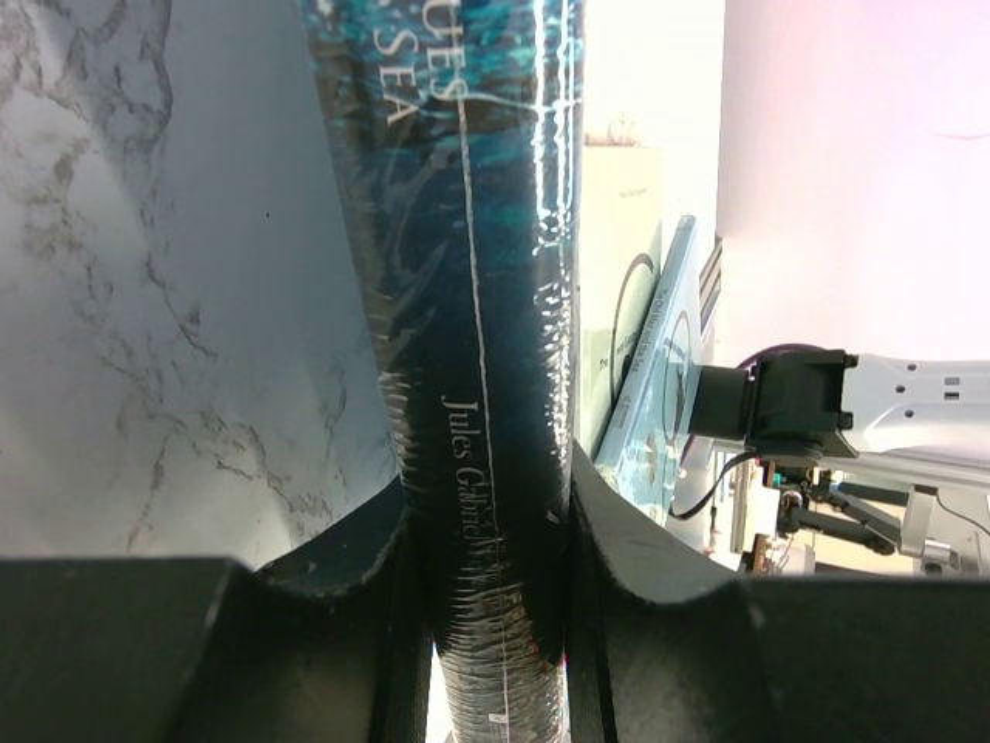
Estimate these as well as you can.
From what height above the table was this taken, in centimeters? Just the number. 10.9
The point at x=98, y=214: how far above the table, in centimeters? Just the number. 0.0
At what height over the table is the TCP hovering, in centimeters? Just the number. 4.4
